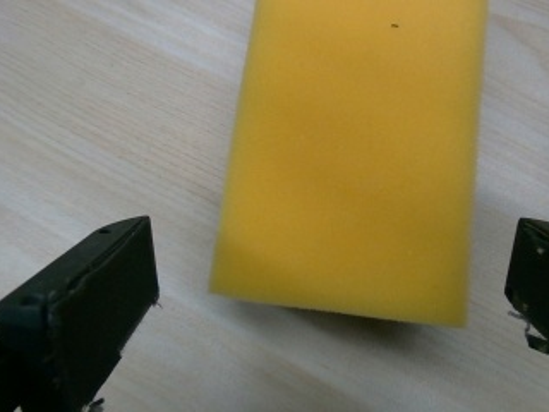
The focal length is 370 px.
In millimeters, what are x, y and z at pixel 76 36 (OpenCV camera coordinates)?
(-82, -70, 159)

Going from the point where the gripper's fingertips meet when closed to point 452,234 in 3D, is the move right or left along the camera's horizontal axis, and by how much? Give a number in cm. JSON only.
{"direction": "right", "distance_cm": 3.4}

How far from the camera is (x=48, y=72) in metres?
0.157

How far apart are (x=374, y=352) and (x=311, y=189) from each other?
6.9 cm

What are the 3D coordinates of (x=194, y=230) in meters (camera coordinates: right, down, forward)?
(-0.029, 0.009, 0.140)

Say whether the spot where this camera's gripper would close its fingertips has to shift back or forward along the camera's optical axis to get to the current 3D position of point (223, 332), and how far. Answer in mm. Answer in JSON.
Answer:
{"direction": "forward", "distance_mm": 21}

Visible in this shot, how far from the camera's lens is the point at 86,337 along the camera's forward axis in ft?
0.218

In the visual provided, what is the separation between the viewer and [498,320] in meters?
0.124

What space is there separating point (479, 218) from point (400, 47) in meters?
0.069

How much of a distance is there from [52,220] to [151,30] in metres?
0.086

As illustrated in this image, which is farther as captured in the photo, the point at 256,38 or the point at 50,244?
the point at 50,244

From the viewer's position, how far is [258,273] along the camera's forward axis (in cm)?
10.6

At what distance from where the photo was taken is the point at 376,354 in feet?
0.414

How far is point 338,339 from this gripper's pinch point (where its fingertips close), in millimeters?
44

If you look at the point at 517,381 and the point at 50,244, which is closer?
the point at 517,381

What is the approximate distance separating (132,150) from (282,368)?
98 mm

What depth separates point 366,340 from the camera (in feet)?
0.418

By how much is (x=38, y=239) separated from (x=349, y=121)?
0.124 meters

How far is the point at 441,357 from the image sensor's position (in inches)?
4.87

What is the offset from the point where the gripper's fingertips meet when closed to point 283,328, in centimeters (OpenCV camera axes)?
(-1.3, 3.7, 1.9)

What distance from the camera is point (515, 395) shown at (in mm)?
119

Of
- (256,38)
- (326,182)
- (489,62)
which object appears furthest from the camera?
(489,62)

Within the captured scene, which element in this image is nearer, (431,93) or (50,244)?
(431,93)

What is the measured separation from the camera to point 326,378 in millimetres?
127

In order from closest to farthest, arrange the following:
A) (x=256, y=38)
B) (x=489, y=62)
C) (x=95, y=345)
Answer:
(x=95, y=345) < (x=256, y=38) < (x=489, y=62)

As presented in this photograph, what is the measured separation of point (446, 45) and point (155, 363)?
0.143m

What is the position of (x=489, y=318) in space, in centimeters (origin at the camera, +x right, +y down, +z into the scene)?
(7.5, 3.9, 12.4)
